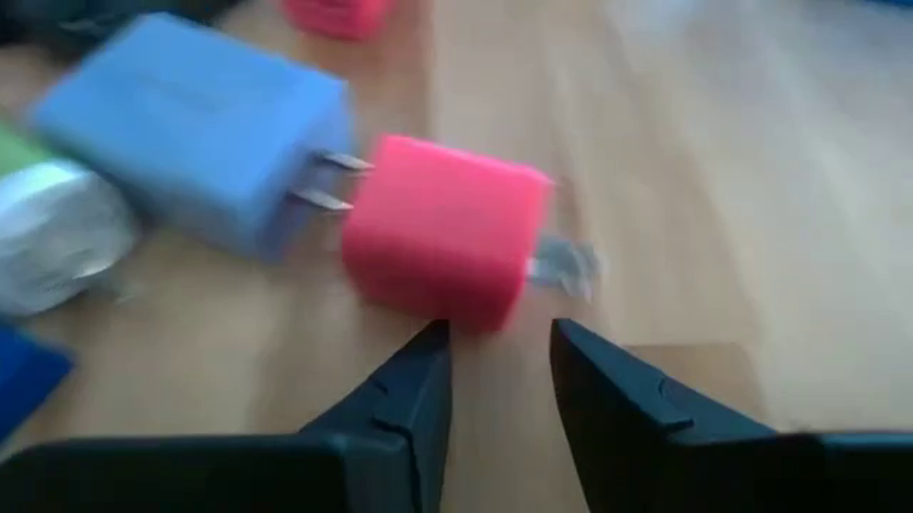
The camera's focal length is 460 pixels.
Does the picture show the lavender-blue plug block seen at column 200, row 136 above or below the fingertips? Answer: above
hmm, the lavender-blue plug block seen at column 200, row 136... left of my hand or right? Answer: left
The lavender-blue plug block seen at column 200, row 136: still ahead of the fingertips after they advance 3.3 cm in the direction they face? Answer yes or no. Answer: no
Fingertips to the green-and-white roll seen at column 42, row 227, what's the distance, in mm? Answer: 102 mm
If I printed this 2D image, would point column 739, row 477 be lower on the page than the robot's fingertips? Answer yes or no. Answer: yes
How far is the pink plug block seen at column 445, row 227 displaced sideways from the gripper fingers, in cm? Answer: 1.4 cm left
